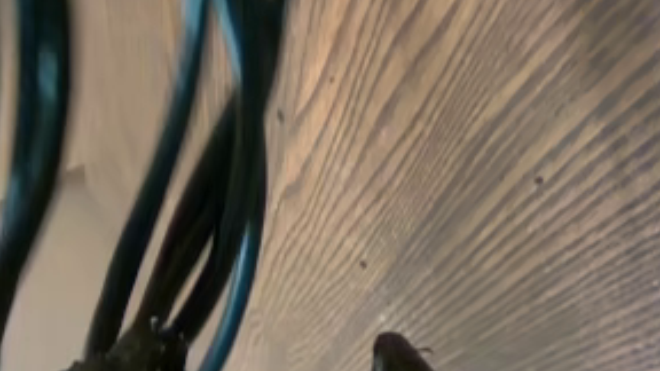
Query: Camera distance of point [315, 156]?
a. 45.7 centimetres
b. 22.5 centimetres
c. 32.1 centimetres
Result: c
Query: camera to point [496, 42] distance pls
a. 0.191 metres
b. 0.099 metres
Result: a
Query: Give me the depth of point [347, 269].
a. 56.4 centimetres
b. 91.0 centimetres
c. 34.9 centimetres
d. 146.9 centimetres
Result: c
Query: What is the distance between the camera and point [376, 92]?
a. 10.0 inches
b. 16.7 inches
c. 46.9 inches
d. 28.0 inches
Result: a
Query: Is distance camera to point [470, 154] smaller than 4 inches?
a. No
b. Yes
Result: a
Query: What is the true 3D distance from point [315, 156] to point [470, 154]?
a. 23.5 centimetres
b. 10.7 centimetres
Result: b
